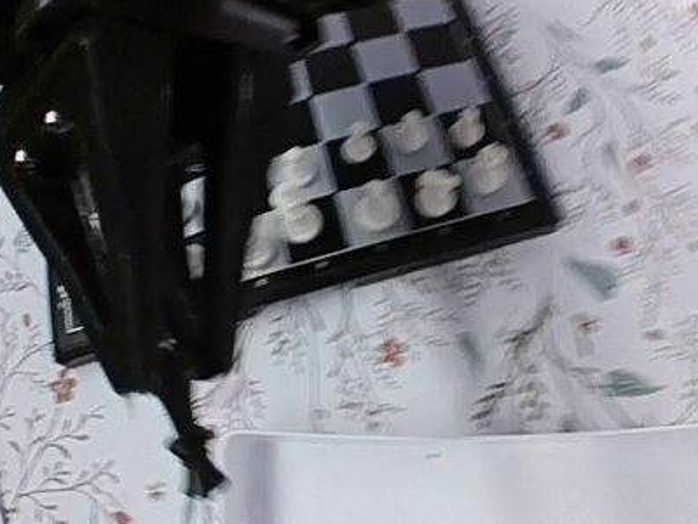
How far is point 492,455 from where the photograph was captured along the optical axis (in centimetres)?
26.9

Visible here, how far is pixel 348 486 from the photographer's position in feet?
0.892

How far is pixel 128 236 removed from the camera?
117 millimetres

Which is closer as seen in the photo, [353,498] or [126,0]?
[126,0]

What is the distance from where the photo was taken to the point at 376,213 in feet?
0.963

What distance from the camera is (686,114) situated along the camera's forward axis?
1.058ft

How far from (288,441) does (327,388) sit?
3.2cm

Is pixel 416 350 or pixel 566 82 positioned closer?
pixel 416 350

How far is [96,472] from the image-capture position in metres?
0.287

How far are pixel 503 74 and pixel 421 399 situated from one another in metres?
0.200

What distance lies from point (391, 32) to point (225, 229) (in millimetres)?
247

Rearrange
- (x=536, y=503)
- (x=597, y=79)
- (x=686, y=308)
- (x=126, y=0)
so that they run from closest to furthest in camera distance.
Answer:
(x=126, y=0) → (x=536, y=503) → (x=686, y=308) → (x=597, y=79)

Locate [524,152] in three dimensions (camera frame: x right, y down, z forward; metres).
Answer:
(0.093, -0.059, 0.305)

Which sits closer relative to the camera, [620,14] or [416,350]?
[416,350]

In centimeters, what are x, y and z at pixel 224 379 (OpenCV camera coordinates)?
(-6.4, 6.0, 29.7)

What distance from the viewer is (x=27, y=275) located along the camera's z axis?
33.0 centimetres

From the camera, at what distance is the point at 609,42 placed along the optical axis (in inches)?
13.60

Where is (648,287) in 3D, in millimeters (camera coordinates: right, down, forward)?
(159, 13, 290)

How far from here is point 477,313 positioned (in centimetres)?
29.5

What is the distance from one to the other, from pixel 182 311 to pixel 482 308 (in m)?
0.195

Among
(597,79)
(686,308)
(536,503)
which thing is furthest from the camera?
(597,79)

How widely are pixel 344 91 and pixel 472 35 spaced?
0.281 ft

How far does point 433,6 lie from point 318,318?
20.4 cm
